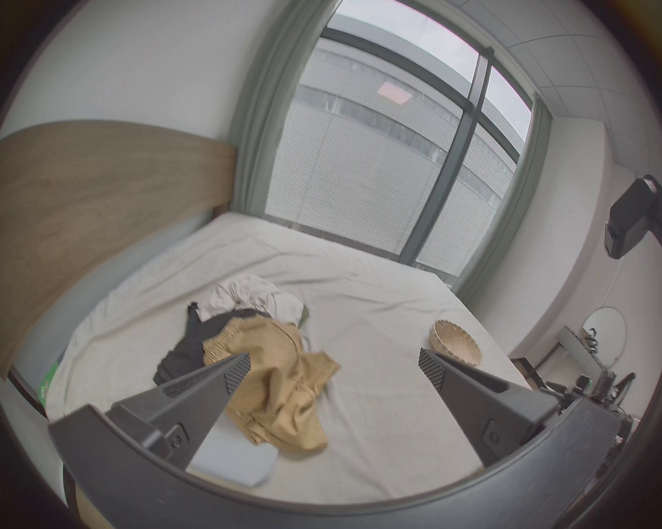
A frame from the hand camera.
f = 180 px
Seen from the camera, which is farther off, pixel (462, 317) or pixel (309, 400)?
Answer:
Pixel (462, 317)
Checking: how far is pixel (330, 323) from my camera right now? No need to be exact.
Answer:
Around 614 millimetres
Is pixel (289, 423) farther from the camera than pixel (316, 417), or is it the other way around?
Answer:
Pixel (316, 417)
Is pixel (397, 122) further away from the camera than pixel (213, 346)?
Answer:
Yes
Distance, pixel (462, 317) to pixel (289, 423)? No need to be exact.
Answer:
Around 1244 millimetres
